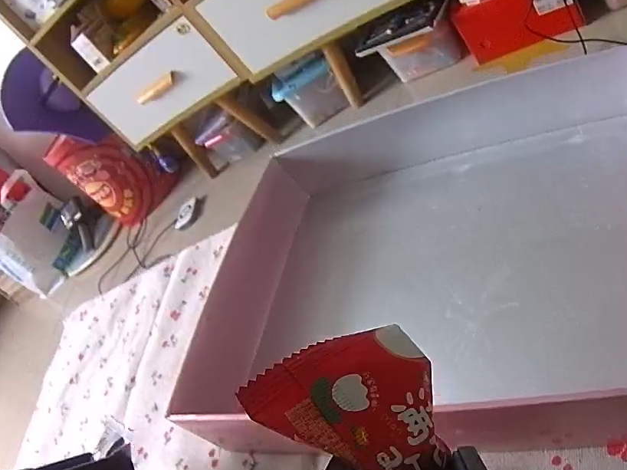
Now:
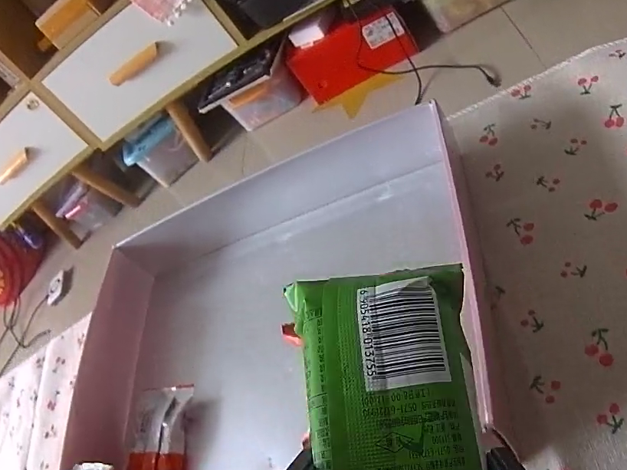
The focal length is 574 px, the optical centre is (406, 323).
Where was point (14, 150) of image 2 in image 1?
[159, 72]
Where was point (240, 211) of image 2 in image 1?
[414, 136]
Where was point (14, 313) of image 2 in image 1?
[139, 234]
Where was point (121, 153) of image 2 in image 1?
[269, 89]
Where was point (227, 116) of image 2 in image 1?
[383, 65]
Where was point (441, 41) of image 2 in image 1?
[609, 17]
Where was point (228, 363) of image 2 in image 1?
[385, 289]
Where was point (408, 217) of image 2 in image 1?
[601, 162]
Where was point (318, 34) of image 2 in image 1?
out of view
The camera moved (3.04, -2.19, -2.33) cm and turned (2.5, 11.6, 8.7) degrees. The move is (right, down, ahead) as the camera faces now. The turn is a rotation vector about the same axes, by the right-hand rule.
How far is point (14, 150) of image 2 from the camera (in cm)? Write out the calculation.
Match in image 1: (159, 72)
Lens distortion: too large to triangulate
Estimated depth ~ 97.8 cm
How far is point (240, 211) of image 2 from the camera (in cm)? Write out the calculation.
Match in image 1: (414, 136)
Lens distortion: too large to triangulate
Estimated depth ~ 36.1 cm
